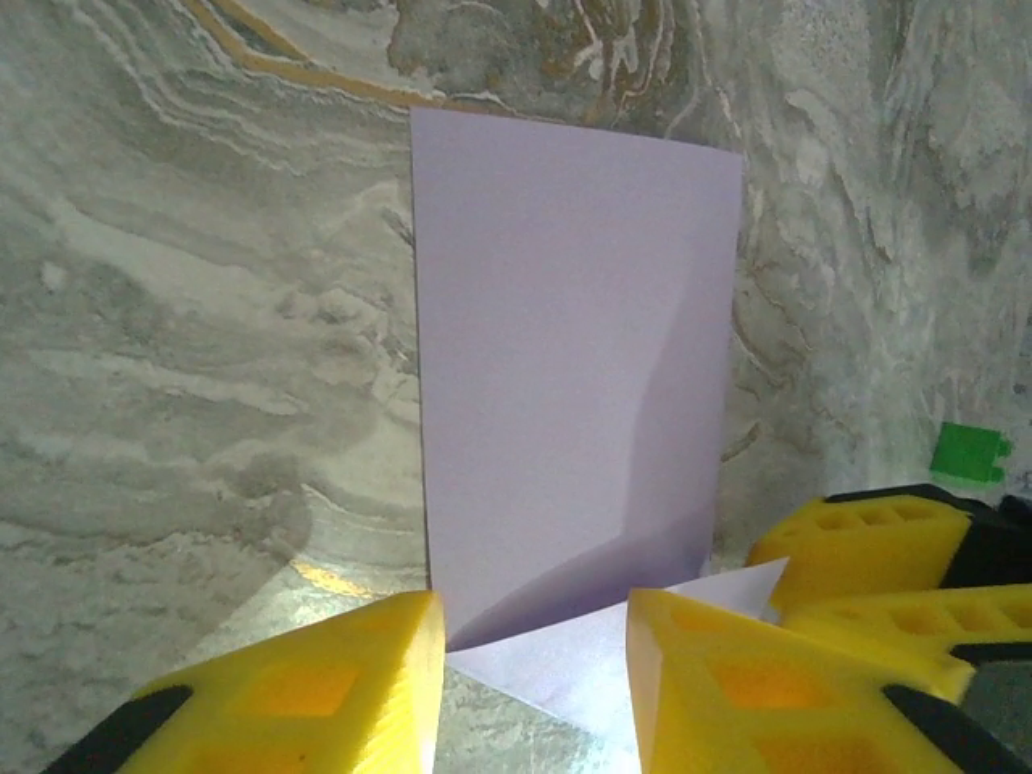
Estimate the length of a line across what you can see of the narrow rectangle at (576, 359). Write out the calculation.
True size: about 10.9 cm
Opposite edges: (576, 128), (576, 615)
Size in pixels = 615 - 128 = 487 px
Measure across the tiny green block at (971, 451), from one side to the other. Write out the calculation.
True size: about 3.1 cm
Opposite edges: (964, 479), (978, 427)
Size in pixels = sqrt((978 - 964)^2 + (479 - 427)^2) = 54 px
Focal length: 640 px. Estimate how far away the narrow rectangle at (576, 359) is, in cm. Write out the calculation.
Distance from the camera = focal length * true size / size in pixels = 640 * 10.9 / 487 = 14.3 cm
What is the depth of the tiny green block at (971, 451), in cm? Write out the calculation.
Distance from the camera = focal length * true size / size in pixels = 640 * 3.1 / 54 = 36.7 cm
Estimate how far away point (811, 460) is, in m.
0.24
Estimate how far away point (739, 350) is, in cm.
18.7
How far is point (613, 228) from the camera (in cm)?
13.9
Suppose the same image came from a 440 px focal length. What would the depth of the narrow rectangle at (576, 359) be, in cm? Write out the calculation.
Distance from the camera = focal length * true size / size in pixels = 440 * 10.9 / 487 = 9.8 cm
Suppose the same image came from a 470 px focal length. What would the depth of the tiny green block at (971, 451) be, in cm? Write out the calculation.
Distance from the camera = focal length * true size / size in pixels = 470 * 3.1 / 54 = 27.0 cm
